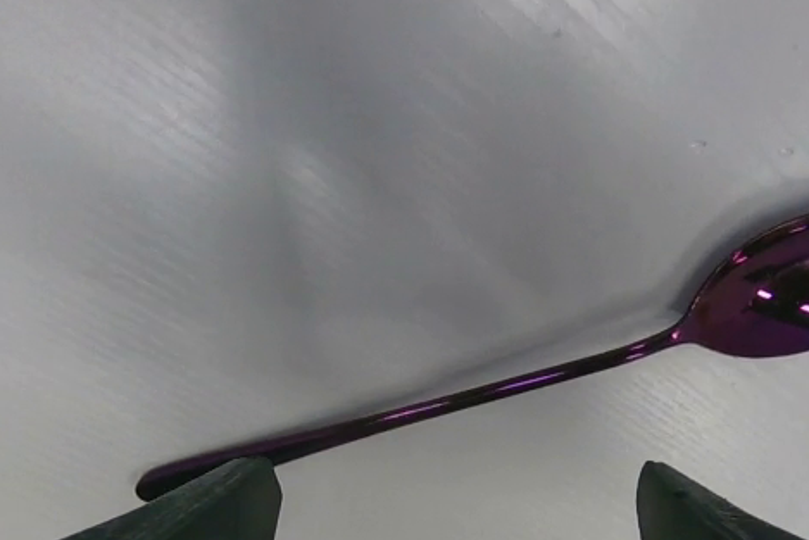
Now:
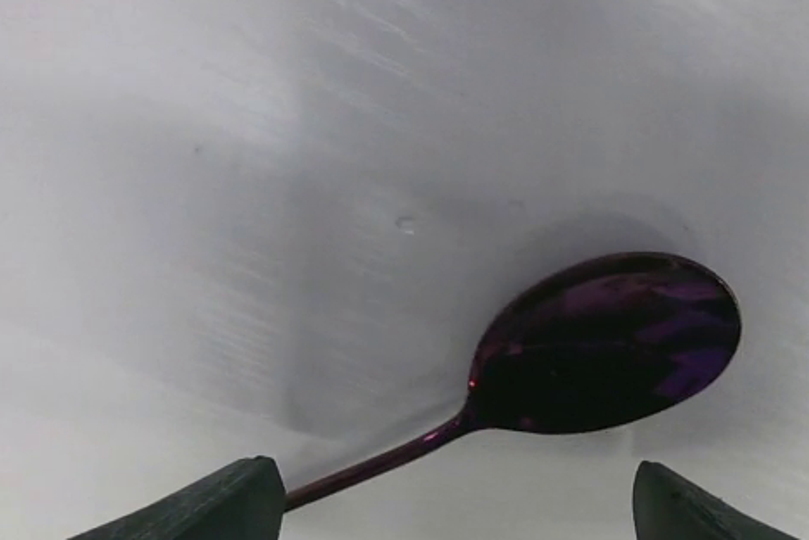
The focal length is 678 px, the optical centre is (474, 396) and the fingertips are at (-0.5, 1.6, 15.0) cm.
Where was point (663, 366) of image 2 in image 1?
out of view
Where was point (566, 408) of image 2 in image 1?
[768, 332]
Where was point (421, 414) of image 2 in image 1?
[623, 328]
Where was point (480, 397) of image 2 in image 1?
[698, 314]
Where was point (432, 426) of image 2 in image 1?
[640, 337]
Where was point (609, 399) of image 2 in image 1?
[799, 330]
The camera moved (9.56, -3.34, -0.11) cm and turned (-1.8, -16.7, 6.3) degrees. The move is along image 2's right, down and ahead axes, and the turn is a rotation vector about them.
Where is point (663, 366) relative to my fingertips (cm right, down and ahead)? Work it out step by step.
Same point in image 1: out of view, so can't triangulate
Depth by eye ≈ 13.0 cm
Right of the camera = (x − centre x) × depth ÷ focal length = (663 − 474) × 13.0 ÷ 678 = 3.6 cm
Down from the camera = (y − centre y) × depth ÷ focal length = (366 − 396) × 13.0 ÷ 678 = -0.6 cm
From the fingertips = (right, down, depth) − fingertips = (3.6, -0.6, 13.0) − (-0.5, 1.6, 15.0) = (4.1, -2.2, -2.0) cm
Is that point where the fingertips would close? no
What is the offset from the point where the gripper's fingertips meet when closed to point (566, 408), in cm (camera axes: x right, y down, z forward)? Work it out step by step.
Same point in image 1: (768, 332)
Lens distortion: small
Corrected for the turn = (768, 332) rotated by (1.8, 16.7, -6.3) degrees = (1035, 245)
Parallax in x = 1035 − 566 = 469 px
Pixels from centre = 1035 − 474 = 561 px
Depth = (focal length × move right − pixels from centre × move ahead) ÷ parallax = (678 × 9.56 − 561 × (-0.11)) ÷ 469 = (6481.68 − (-61.71)) ÷ 469 = 6543.39 ÷ 469 = 14.0 cm
Right of the camera = (x − centre x) × depth ÷ focal length = (566 − 474) × 14.0 ÷ 678 = 1.9 cm
Down from the camera = (y − centre y) × depth ÷ focal length = (408 − 396) × 14.0 ÷ 678 = 0.2 cm
From the fingertips = (right, down, depth) − fingertips = (1.9, 0.2, 14.0) − (-0.5, 1.6, 15.0) = (2.4, -1.4, -1.0) cm
Is that point where the fingertips would close? maybe
